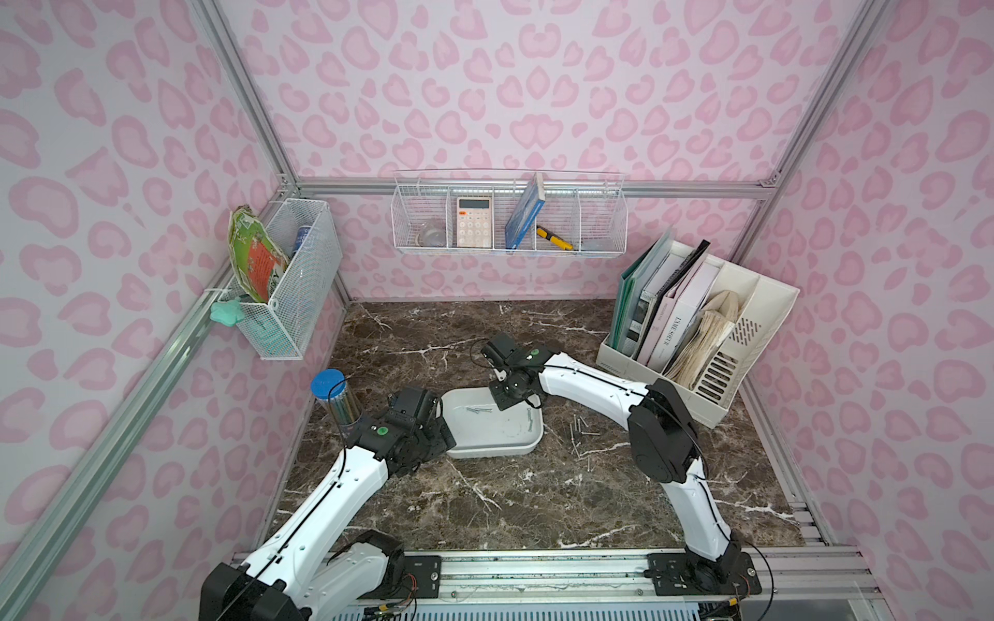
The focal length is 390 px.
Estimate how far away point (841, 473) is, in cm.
81.7
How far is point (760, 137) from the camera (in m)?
0.898
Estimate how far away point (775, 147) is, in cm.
91.9
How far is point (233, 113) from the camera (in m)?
0.788
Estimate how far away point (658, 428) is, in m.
0.536
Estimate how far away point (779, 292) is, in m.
0.873
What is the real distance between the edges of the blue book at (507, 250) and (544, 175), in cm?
19.8
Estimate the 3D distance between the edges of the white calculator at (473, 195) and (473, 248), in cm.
13.1
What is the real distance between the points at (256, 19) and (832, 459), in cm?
146.1
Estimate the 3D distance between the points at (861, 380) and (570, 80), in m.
0.853
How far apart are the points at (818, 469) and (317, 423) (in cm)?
118.7
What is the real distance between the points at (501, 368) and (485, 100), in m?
0.586
